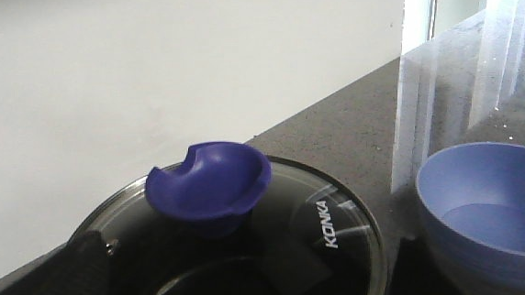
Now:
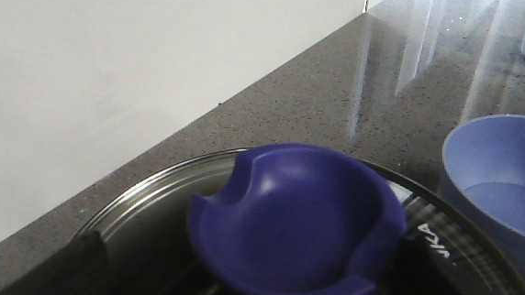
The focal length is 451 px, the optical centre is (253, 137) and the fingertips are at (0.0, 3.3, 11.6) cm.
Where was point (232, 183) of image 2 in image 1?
[184, 162]
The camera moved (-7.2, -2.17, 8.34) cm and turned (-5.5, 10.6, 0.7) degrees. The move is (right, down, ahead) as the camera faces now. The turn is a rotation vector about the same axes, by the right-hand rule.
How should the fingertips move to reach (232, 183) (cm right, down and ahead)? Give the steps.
Same point in image 1: (184, 162)
Lens distortion: small
With the camera's turn undone = (184, 162) rotated by (5.5, -10.6, -0.7) degrees = (95, 120)
Parallax in x = 95 − 232 = -137 px
Pixels from centre = 95 − 253 = -158 px
Depth = (focal length × move right − pixels from centre × move ahead) ÷ parallax = (451 × (-7.2) − (-158) × 8.34) ÷ (-137) = (-3247.2 − (-1317.72)) ÷ (-137) = -1929.48 ÷ (-137) = 14.1 cm
Right of the camera = (x − centre x) × depth ÷ focal length = (232 − 253) × 14.1 ÷ 451 = -0.7 cm
Down from the camera = (y − centre y) × depth ÷ focal length = (183 − 137) × 14.1 ÷ 451 = 1.4 cm
From the fingertips = (right, down, depth) − fingertips = (-0.7, 1.4, 14.1) − (0.0, 3.3, 11.6) = (-0.7, -1.9, 2.5) cm
Between the fingers? no
